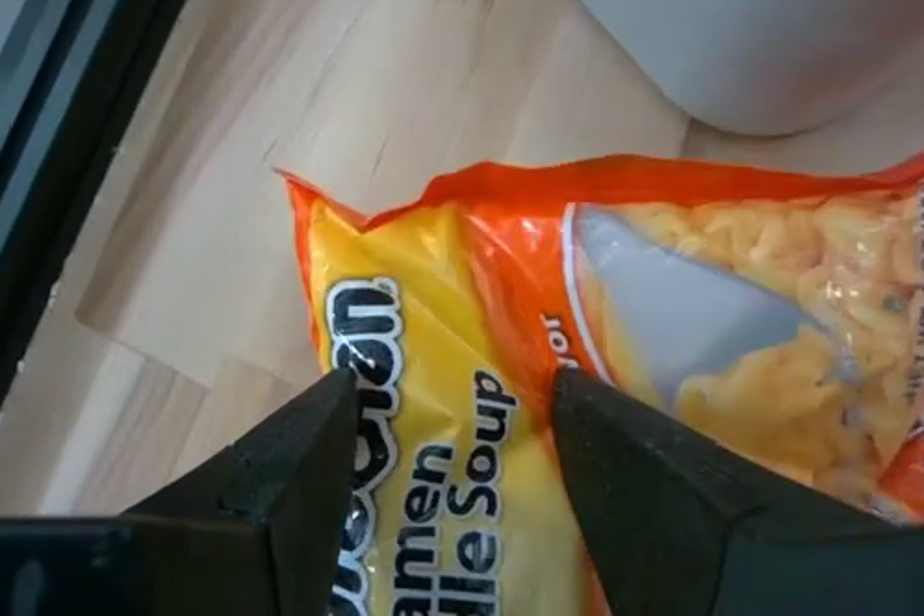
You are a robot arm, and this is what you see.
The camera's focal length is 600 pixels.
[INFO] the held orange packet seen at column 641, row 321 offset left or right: 3 cm to the right.
